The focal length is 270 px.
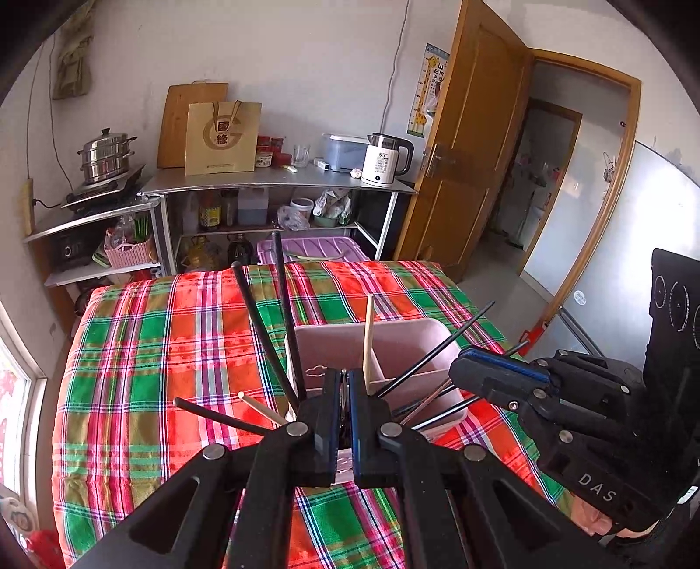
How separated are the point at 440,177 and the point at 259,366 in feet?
4.25

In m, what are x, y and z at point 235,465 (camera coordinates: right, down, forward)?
(-0.032, 0.046, 0.063)

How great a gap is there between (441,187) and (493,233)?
8.126 feet

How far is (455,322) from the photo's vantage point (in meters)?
0.48

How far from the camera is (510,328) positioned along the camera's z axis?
1.77 metres

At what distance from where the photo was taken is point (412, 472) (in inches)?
2.38

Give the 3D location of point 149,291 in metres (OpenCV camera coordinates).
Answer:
(-0.347, -0.026, 0.381)

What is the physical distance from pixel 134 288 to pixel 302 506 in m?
0.45

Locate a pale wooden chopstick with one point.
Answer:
(368,341)

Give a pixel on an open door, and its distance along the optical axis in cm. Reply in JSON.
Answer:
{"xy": [472, 144], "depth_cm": 115.4}

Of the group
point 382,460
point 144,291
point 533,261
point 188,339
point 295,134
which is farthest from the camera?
point 533,261

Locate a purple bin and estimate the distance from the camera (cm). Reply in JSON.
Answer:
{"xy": [315, 249], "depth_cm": 135.1}

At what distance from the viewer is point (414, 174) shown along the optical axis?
1.34m

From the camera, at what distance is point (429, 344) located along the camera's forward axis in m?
0.26

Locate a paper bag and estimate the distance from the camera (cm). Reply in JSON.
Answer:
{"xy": [221, 138], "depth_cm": 85.3}

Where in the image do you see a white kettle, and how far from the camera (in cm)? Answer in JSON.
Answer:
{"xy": [385, 162], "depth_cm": 103.3}

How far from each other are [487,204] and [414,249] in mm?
701

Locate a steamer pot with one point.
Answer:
(107,155)

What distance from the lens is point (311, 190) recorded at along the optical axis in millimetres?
1413

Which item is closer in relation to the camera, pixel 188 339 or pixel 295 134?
pixel 188 339

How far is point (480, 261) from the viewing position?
2.54m

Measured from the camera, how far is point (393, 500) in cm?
22.8

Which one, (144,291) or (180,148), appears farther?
(180,148)
